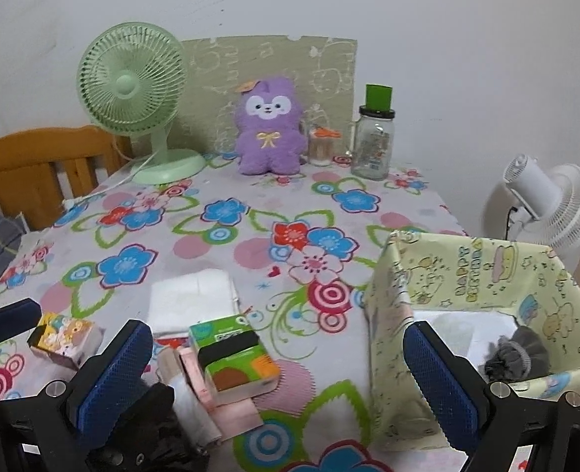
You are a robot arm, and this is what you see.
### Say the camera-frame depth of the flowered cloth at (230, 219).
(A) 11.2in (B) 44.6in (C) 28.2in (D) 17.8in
D

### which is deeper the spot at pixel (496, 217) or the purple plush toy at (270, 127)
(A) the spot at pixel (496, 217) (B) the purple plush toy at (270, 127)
A

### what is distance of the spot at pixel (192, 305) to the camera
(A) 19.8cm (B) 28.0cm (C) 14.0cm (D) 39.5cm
B

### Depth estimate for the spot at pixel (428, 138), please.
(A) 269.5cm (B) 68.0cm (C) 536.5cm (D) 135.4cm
B

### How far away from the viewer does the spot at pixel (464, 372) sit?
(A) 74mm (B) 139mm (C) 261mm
A

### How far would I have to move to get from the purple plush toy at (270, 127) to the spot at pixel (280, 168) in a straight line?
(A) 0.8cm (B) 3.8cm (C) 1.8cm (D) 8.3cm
D

